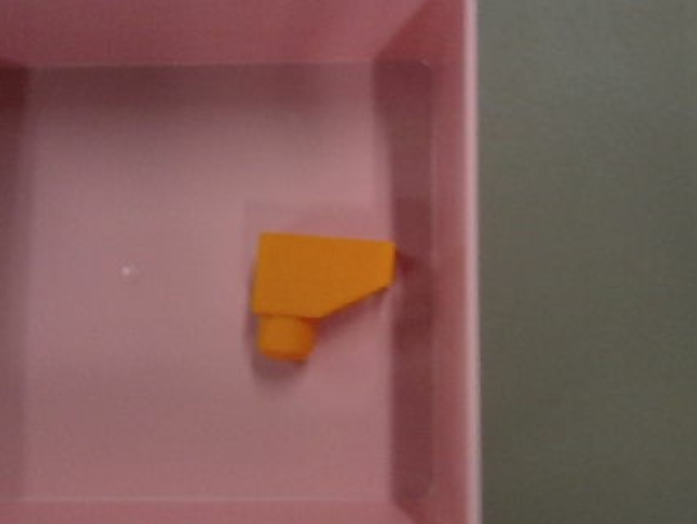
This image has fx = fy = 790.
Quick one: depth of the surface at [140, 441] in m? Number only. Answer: 0.391
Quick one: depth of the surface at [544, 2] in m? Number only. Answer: 0.400
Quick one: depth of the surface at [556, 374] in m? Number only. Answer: 0.383
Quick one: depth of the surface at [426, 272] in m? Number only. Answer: 0.390
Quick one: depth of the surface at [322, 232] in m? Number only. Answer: 0.395
